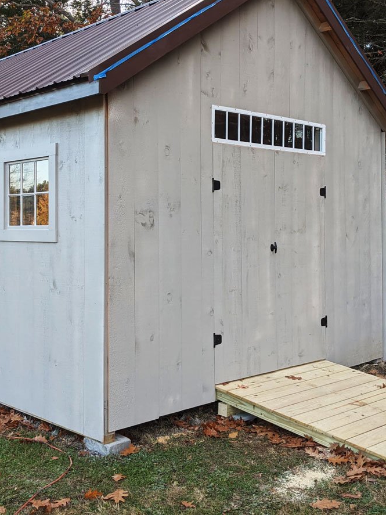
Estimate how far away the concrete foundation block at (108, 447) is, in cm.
437.5
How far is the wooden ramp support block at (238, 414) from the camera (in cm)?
509.8
